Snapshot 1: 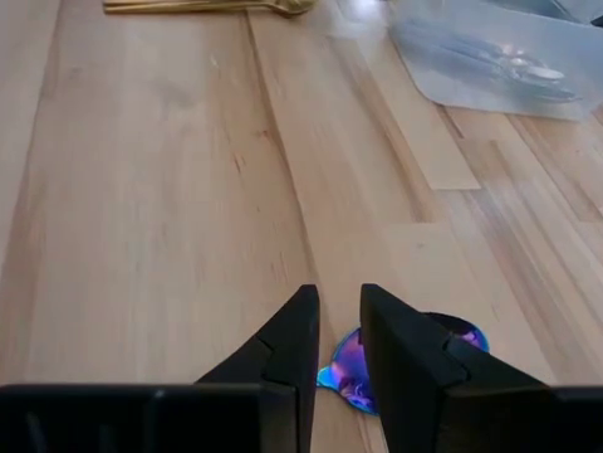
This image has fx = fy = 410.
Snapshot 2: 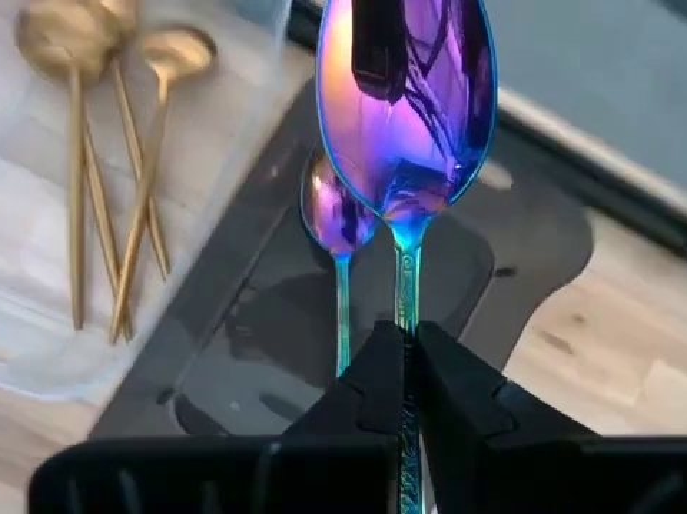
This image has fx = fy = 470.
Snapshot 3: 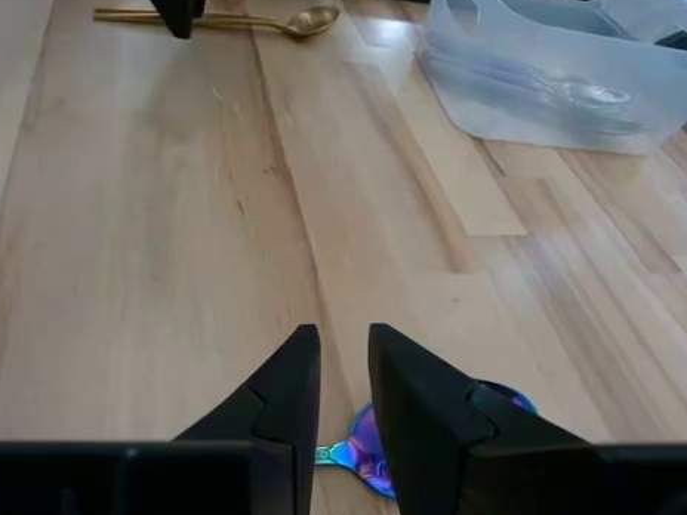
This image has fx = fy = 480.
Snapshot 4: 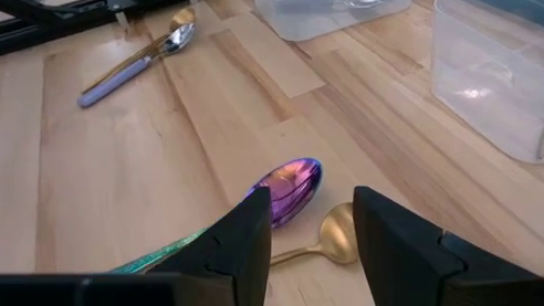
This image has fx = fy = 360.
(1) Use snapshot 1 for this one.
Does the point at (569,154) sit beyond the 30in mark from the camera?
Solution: no
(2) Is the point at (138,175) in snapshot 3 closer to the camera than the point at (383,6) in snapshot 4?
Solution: yes
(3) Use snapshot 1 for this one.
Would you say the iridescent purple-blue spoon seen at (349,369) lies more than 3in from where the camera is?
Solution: yes
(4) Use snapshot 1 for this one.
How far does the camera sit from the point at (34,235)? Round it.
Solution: 7in
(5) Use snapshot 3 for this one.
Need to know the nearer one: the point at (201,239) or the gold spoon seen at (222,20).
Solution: the point at (201,239)
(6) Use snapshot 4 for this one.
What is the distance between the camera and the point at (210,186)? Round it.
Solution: 11in
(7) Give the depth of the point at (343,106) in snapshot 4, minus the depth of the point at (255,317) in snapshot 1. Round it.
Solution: 6in
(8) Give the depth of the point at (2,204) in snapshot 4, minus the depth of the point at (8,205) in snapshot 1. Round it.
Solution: 4in
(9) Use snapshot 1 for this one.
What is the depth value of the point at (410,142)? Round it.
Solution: 11in
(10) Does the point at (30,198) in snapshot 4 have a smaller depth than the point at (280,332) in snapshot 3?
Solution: no
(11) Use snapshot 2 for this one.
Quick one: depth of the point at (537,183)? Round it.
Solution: 11in
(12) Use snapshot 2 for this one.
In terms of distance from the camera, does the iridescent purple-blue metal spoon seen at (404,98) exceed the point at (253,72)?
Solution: no
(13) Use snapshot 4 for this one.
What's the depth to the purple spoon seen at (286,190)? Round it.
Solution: 9in
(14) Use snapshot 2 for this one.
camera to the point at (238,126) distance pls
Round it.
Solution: 10in
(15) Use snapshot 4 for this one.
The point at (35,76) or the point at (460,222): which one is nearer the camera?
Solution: the point at (460,222)
